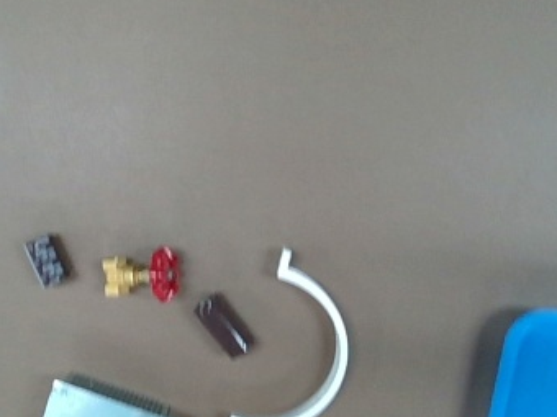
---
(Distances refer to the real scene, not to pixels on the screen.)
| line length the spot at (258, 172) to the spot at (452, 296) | 22.6 cm |
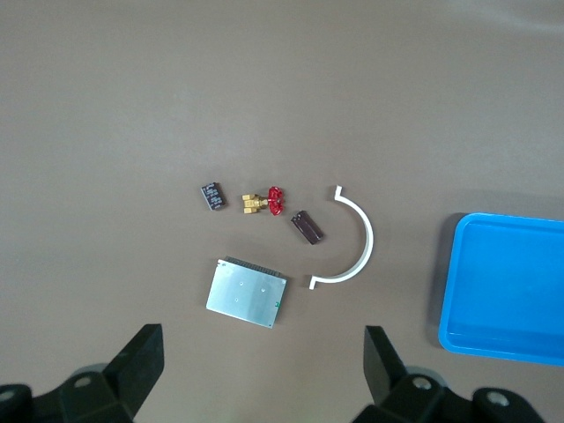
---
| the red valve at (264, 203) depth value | 62.6 cm |
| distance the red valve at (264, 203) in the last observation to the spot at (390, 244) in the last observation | 24.8 cm |
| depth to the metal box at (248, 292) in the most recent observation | 62.8 cm |
